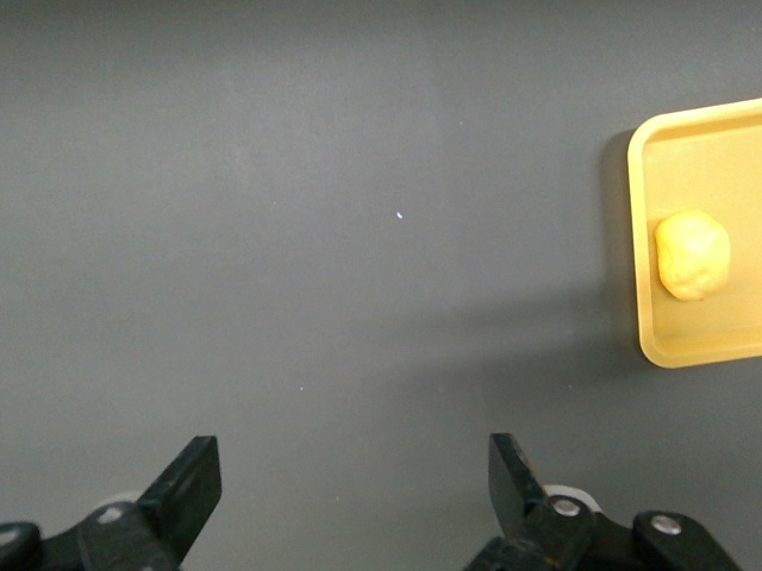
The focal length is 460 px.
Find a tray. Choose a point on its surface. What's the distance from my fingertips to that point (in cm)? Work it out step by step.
Where the fingertips would meet: pixel (355, 464), depth ~ 16.4 cm
Tray: pixel (697, 157), depth ~ 47.7 cm
Forward = object depth - fingertip depth = 47.7 - 16.4 = 31.3 cm
Right of the fingertips ~ 33.6 cm
Down from the fingertips ~ -20.1 cm
Straight-line distance = sqrt(forward**2 + right**2 + down**2) = sqrt(31.3**2 + 33.6**2 + (-20.1)**2) = 50.1 cm
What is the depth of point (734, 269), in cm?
49.6
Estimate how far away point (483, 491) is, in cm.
54.7
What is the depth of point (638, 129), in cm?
44.9
